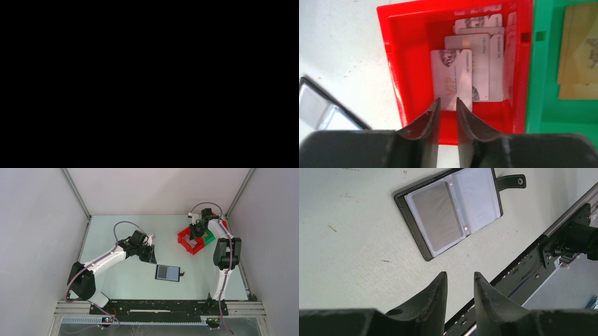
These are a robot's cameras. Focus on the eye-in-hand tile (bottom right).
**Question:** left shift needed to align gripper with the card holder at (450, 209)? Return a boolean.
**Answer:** true

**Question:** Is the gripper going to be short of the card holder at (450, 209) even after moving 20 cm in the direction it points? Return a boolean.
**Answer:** false

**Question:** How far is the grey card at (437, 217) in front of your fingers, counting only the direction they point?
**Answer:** 119 mm

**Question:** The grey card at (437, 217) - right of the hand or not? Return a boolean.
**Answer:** false

